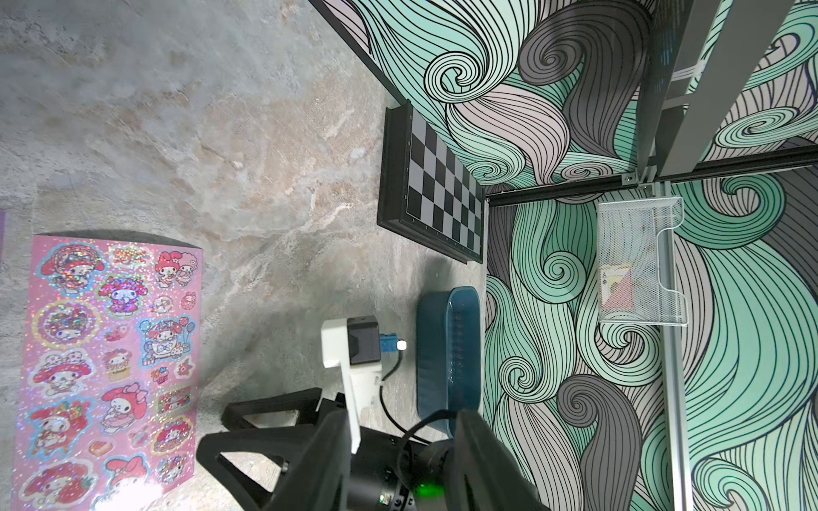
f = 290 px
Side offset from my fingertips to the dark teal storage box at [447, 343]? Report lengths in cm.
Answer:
7.2 cm to the right
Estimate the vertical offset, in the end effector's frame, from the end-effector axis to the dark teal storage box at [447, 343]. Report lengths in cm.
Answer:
23.7 cm down
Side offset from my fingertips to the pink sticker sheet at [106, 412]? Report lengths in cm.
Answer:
19.8 cm to the left
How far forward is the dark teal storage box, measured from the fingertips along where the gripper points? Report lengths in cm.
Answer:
approx. 29.8 cm
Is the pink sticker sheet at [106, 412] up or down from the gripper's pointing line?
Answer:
down
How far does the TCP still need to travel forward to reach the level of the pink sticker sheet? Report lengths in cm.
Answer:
approx. 6.5 cm
